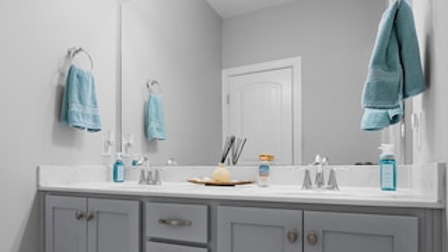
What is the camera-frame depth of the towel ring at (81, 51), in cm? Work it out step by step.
Edges: (66, 58), (93, 58)
True size across the view ≈ 14.1 cm
Size in pixels = 93 − 66 = 27 px
Focal length ≈ 350 px
Depth = focal length × true size ÷ size in pixels = 350 × 14.1 ÷ 27 = 182.8 cm
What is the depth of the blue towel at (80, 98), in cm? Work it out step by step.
Edges: (86, 69), (80, 129)
True size across the view ≈ 31.4 cm
Size in pixels = √((86 − 80)² + (129 − 69)²) = 60 px
Depth = focal length × true size ÷ size in pixels = 350 × 31.4 ÷ 60 = 183.2 cm
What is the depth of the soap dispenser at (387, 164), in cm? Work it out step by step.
Edges: (388, 143), (387, 191)
True size across the view ≈ 17.6 cm
Size in pixels = √((388 − 387)² + (191 − 143)²) = 48 px
Depth = focal length × true size ÷ size in pixels = 350 × 17.6 ÷ 48 = 128.3 cm
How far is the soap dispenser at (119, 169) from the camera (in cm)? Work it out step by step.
Edges: (118, 153), (118, 182)
True size across the view ≈ 17.1 cm
Size in pixels = 182 − 153 = 29 px
Depth = focal length × true size ÷ size in pixels = 350 × 17.1 ÷ 29 = 206.4 cm
